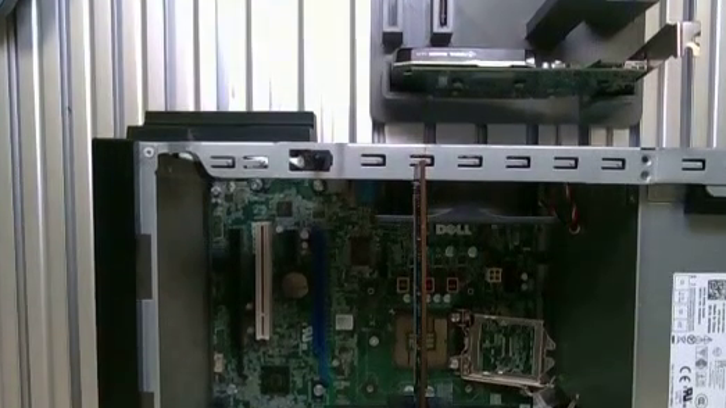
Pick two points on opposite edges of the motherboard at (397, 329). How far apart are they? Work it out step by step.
Physical size ≈ 24.3 cm
Endpoints: (211, 329), (543, 329)
Apparent size = 543 - 211 = 332 px
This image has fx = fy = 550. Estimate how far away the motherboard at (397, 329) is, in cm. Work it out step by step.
Distance from the camera = focal length × physical size / apparent size = 550 × 24.3 / 332 = 40.3 cm
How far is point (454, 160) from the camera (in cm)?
24.9
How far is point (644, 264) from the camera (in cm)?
26.9
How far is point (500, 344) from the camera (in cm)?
41.2
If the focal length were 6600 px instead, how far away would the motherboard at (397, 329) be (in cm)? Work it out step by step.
Distance from the camera = focal length × physical size / apparent size = 6600 × 24.3 / 332 = 483.1 cm
